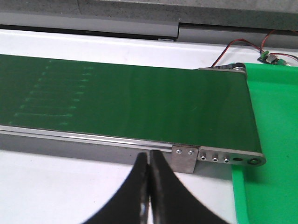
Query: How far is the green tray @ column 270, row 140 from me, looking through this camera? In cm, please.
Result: ~36.7cm
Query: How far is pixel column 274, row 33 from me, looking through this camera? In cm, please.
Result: ~50.4cm
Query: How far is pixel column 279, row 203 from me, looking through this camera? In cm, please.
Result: ~30.4cm
